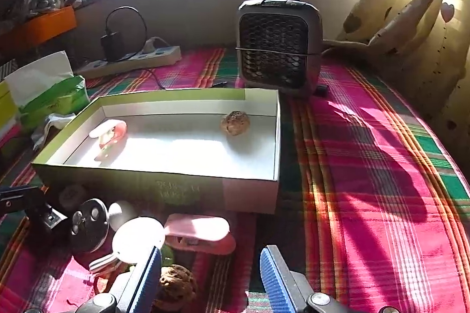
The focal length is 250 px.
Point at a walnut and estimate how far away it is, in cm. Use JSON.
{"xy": [235, 123], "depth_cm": 24.3}
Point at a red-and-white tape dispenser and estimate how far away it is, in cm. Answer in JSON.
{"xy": [111, 137], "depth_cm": 27.3}
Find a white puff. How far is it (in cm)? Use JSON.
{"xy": [138, 237], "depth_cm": 14.8}
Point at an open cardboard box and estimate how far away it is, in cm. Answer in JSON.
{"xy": [251, 196], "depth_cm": 17.3}
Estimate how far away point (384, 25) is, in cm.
35.7
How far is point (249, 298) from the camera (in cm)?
14.3
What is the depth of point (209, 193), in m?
0.180
